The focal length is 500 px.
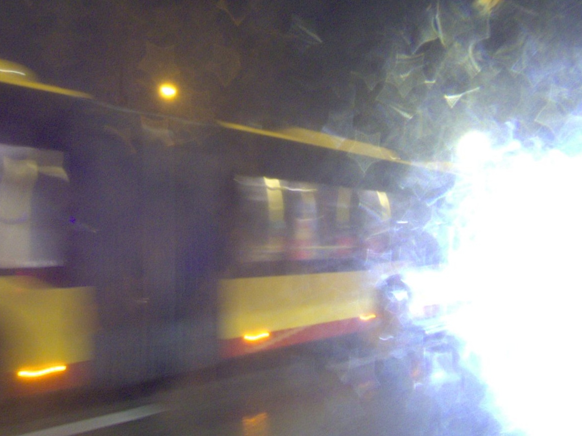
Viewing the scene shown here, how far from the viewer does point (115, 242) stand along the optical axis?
4.47 m

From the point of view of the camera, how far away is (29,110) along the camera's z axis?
3.86 m

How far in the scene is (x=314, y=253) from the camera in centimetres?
759

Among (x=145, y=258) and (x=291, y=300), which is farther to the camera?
(x=291, y=300)

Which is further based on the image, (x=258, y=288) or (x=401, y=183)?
(x=401, y=183)

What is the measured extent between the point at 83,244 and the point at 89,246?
0.05 m

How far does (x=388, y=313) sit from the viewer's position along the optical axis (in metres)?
8.07

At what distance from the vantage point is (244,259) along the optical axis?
6.62 metres

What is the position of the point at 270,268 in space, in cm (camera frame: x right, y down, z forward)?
(-25, 55, 569)

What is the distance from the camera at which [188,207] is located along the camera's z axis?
16.6ft

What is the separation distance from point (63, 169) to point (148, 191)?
2.85 ft

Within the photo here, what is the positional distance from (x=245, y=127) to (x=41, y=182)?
7.98 feet

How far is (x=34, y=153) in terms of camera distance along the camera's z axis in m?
3.90

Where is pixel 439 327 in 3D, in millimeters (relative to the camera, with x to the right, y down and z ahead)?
(2786, 1995, 9665)

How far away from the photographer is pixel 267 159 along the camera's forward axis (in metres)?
5.79

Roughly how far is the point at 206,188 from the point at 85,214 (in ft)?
4.54

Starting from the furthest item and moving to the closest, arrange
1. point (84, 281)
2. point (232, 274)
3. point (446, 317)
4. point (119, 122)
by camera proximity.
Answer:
1. point (446, 317)
2. point (232, 274)
3. point (119, 122)
4. point (84, 281)

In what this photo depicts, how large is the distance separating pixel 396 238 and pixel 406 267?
1.61 meters

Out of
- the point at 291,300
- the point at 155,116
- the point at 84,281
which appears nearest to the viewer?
the point at 84,281

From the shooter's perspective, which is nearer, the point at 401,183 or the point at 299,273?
the point at 299,273

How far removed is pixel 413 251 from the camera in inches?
335

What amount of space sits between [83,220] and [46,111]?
925 mm

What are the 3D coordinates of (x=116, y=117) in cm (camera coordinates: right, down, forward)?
(-165, -92, 460)
